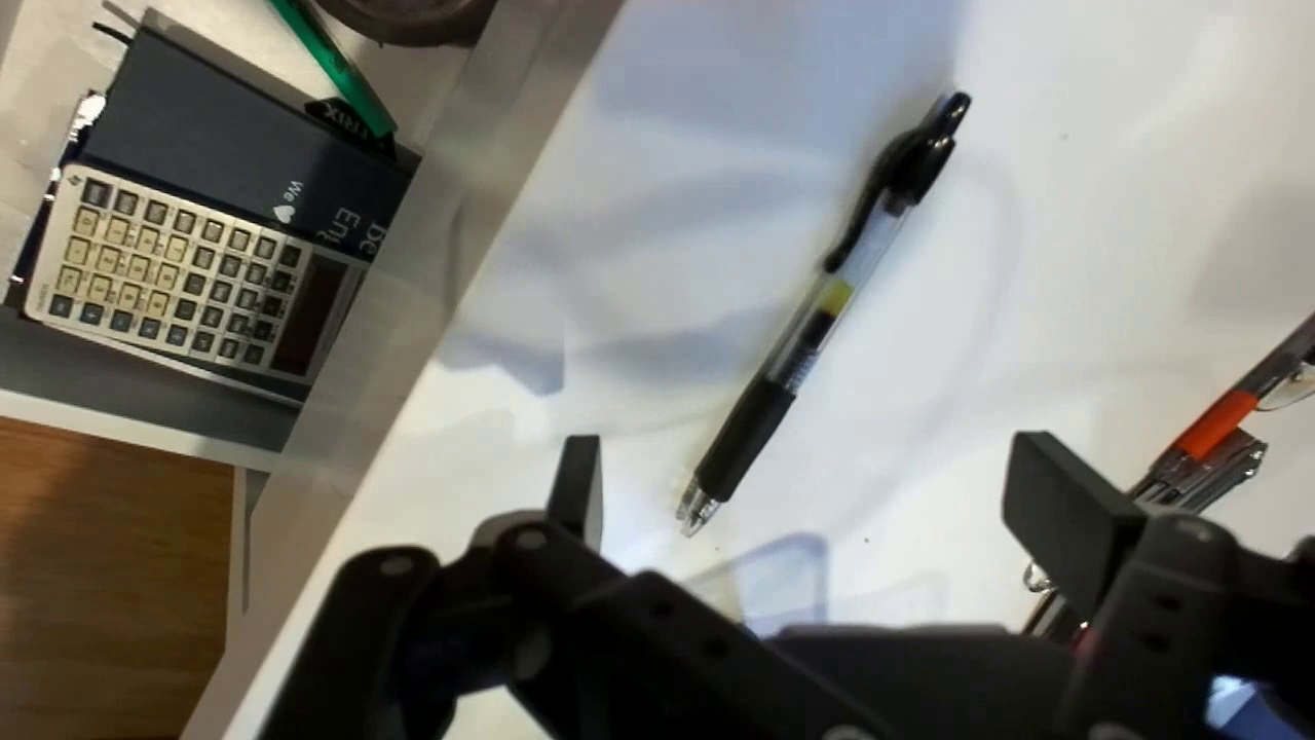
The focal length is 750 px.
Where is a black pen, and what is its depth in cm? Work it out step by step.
Location: (753, 426)
Opposite edges: (680, 520), (954, 93)
Apparent span = sqrt((954 - 680)**2 + (520 - 93)**2) = 507 px
Actual span ~ 14.2 cm
Depth = focal length * actual span / apparent span = 750 * 14.2 / 507 = 21.0 cm
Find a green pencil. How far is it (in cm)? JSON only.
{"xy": [339, 72], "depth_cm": 34.5}
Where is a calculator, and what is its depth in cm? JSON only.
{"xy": [185, 271], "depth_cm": 32.9}
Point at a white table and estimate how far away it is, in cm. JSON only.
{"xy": [1110, 237], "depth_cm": 25.7}
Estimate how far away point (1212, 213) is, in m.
0.27
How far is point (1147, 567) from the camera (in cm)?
9.9
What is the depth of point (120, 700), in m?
1.02
